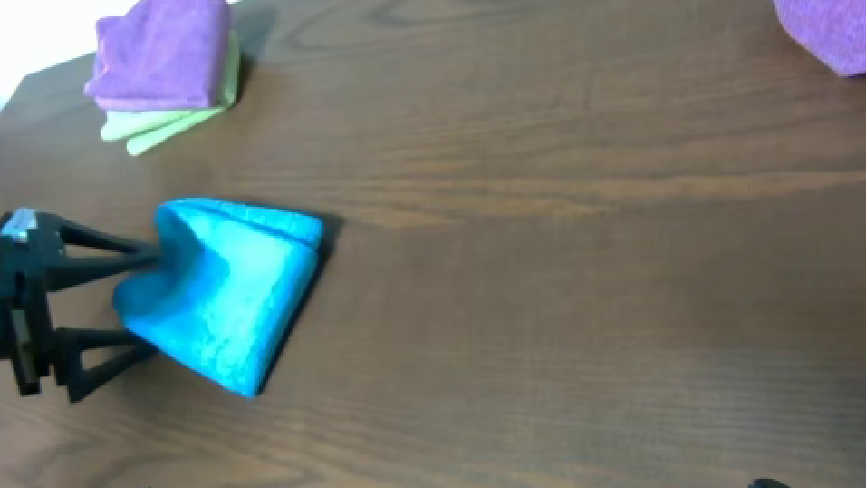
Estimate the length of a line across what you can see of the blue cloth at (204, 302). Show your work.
Real size ≈ 12.7 cm
Edges: (178, 360), (249, 207)
Size in the image = sqrt((249 - 178)^2 + (360 - 207)^2) = 169 px
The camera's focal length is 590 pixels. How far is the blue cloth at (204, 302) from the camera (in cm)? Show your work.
Distance = focal length * real size / size in the image = 590 * 12.7 / 169 = 44.3 cm
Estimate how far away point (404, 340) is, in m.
0.380
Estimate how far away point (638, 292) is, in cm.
32.4
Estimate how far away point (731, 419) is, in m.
0.276
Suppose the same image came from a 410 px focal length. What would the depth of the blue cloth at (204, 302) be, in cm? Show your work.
Distance = focal length * real size / size in the image = 410 * 12.7 / 169 = 30.8 cm
